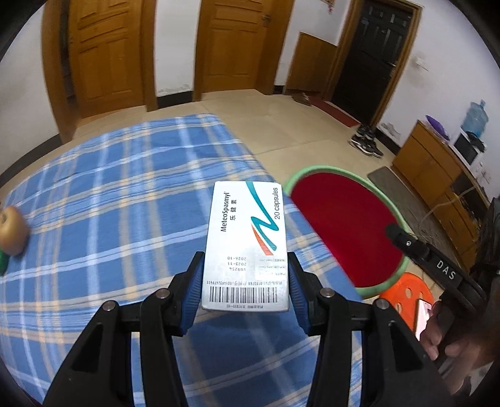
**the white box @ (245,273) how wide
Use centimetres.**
roughly 4.7cm

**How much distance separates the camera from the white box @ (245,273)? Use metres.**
Approximately 0.102m.

